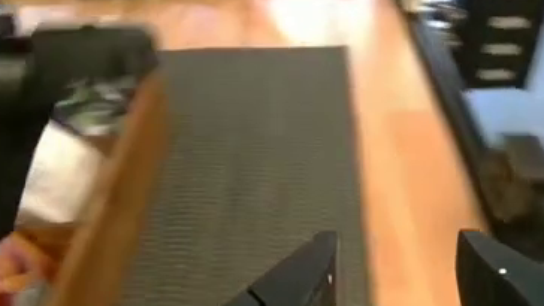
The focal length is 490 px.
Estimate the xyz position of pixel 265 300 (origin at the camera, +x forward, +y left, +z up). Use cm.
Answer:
(7.1, 0.1, -2.2)

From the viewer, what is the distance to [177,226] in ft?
1.113

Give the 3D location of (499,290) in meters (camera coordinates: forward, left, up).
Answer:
(0.072, -0.036, -0.022)

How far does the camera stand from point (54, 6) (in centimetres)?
62.6

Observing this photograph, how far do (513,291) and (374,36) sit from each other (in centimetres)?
50.0

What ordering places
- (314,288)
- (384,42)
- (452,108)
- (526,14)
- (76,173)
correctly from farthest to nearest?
(526,14), (384,42), (452,108), (76,173), (314,288)

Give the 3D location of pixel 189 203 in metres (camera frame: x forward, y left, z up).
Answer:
(0.355, 0.057, -0.037)

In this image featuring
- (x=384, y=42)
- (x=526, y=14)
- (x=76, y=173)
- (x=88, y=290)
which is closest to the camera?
(x=88, y=290)

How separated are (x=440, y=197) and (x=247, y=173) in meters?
0.146

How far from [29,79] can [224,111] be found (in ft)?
0.728

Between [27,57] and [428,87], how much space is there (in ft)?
1.132

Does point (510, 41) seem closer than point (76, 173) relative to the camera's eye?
No

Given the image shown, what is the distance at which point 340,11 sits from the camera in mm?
592

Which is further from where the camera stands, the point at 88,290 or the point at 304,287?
the point at 88,290

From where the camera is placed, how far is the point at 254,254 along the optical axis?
316mm

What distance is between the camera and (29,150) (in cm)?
24.2

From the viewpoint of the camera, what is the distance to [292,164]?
1.245 ft

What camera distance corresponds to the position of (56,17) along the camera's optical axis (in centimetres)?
59.8

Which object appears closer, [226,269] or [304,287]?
[304,287]

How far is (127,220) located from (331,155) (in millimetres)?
158

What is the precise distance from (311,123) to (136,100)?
0.145m

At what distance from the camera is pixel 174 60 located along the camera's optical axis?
51.4 centimetres

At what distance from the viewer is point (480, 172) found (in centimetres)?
34.8
